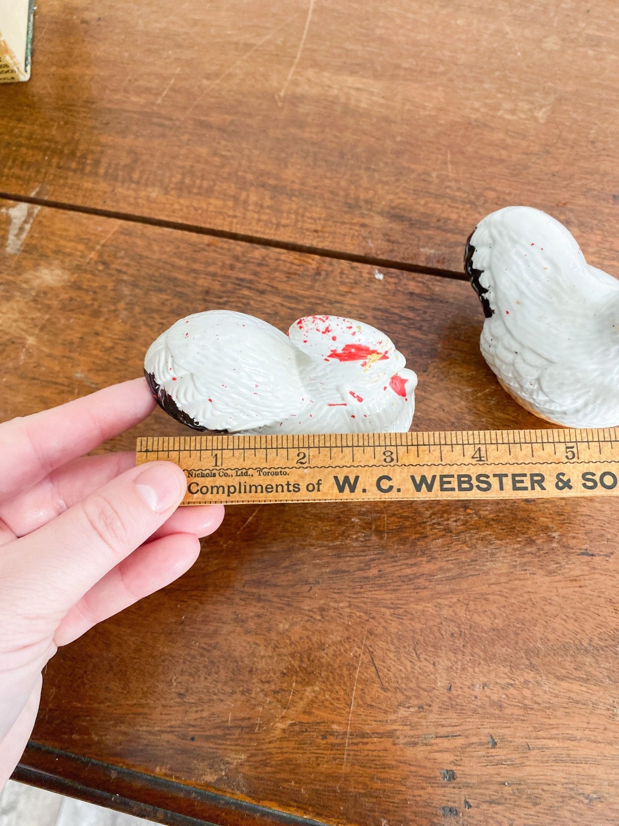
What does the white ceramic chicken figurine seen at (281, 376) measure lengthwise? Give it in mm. 79 millimeters
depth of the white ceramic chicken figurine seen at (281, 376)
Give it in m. 0.203 meters
